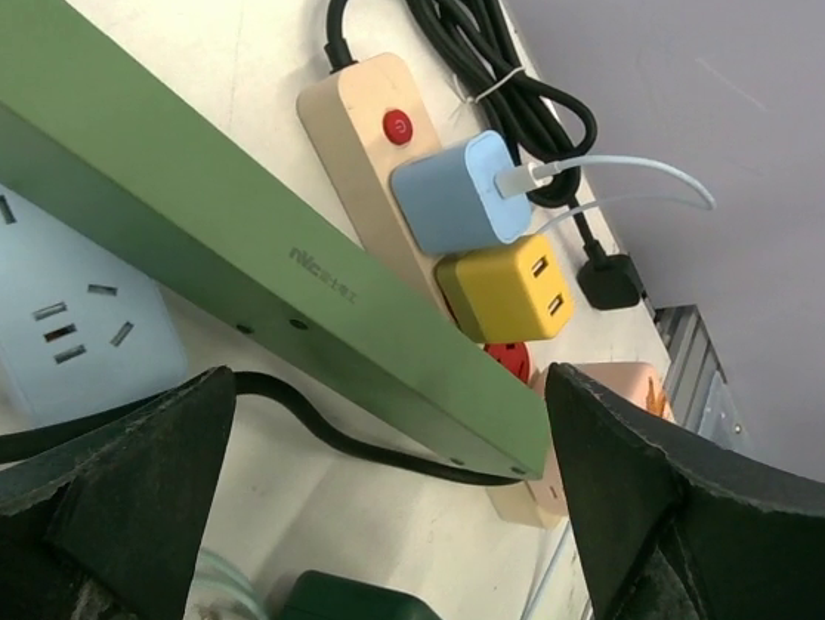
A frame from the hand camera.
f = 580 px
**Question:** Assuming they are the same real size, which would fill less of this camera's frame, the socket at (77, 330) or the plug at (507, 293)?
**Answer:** The plug

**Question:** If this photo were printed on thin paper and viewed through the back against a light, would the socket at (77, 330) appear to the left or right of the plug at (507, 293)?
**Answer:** Right

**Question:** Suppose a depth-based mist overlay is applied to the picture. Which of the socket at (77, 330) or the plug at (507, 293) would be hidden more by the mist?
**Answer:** The plug

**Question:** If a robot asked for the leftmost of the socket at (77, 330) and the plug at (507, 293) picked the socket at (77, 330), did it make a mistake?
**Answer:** No

